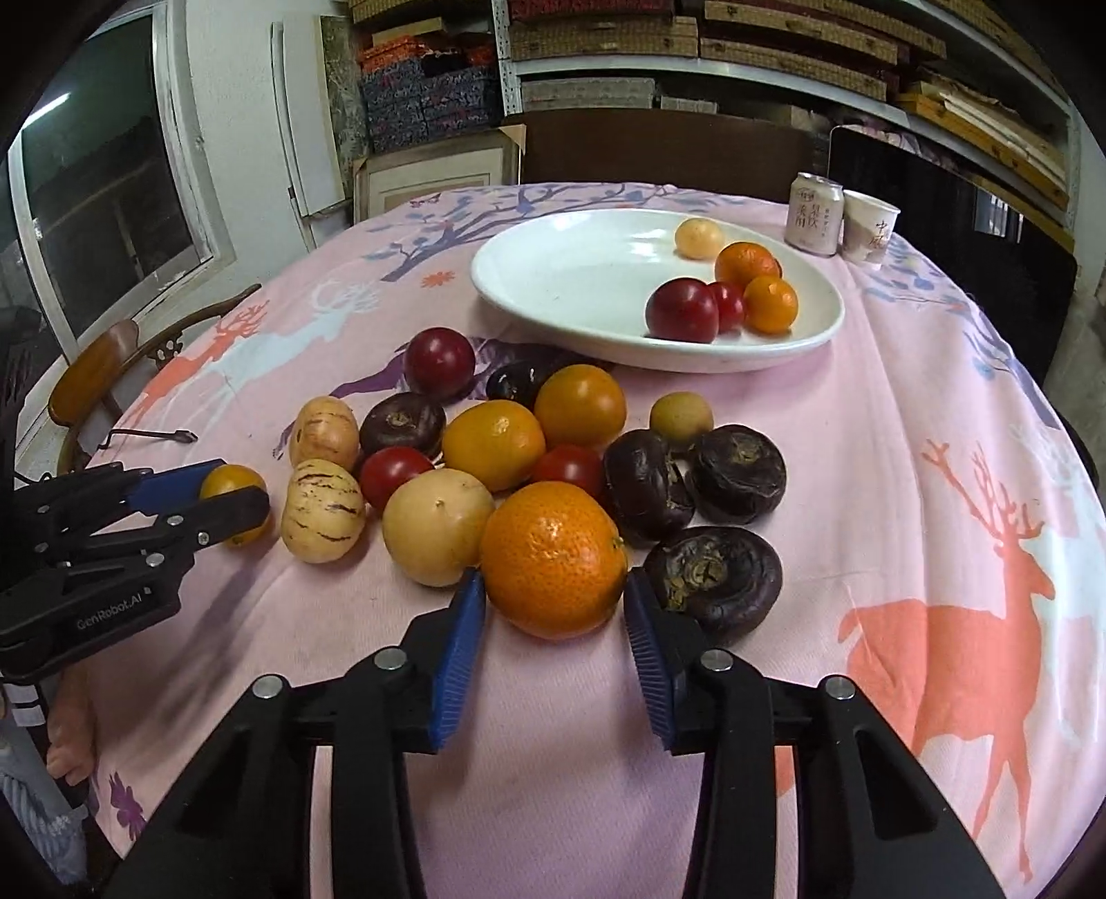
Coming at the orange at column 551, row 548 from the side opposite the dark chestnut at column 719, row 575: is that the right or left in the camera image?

Left.

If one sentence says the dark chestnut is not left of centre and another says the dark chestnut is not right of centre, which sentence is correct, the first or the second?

The first.

